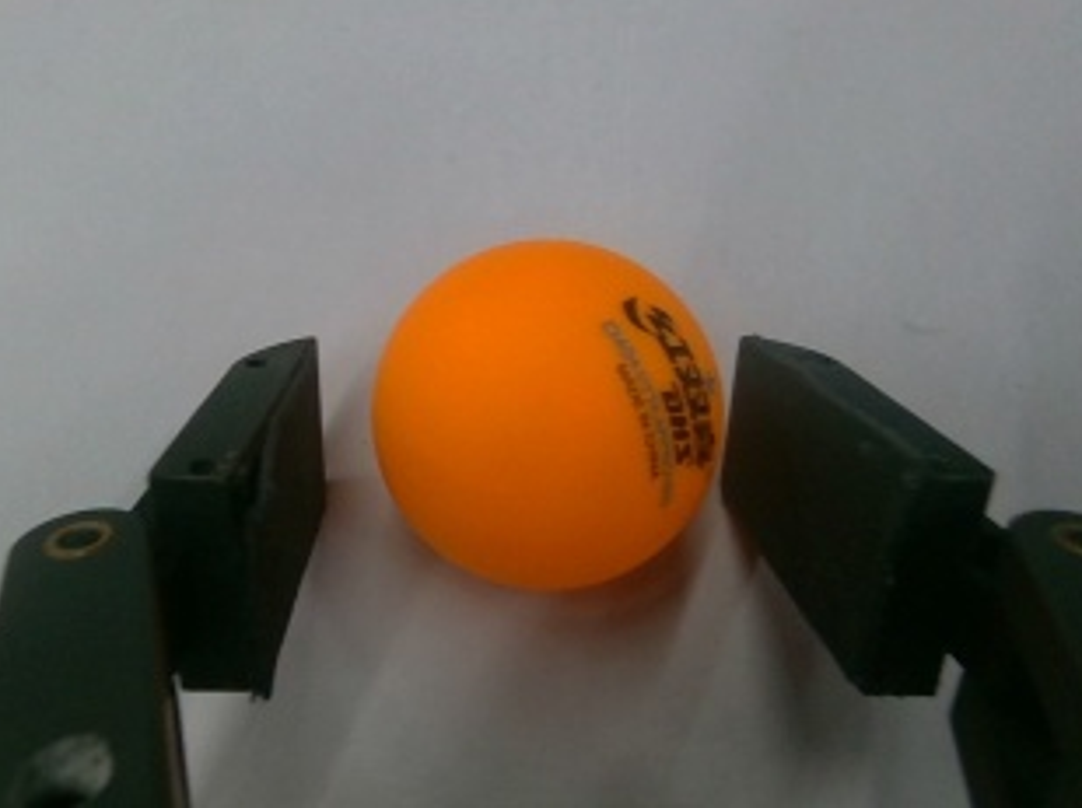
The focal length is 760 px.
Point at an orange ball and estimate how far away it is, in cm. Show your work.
Position in the image: (548, 417)
Opposite edges: (372, 416), (719, 416)
Span in the image = 719 - 372 = 347 px
True span: about 3.6 cm
Depth = focal length * true span / span in the image = 760 * 3.6 / 347 = 7.9 cm
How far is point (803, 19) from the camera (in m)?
0.150
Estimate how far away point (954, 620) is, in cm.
6.7
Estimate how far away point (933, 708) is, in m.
0.092
